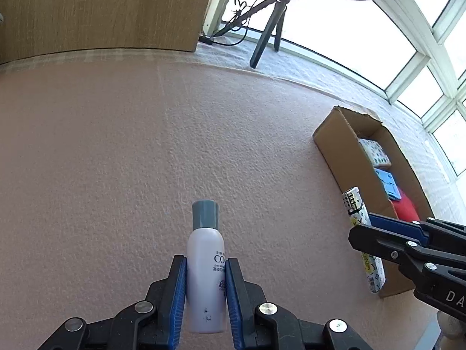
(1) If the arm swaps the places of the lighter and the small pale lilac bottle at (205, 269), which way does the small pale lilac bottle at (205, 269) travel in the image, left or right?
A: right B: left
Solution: A: right
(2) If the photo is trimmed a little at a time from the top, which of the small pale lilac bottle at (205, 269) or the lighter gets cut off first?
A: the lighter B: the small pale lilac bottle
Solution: A: the lighter
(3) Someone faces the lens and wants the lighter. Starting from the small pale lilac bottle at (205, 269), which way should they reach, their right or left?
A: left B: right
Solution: A: left
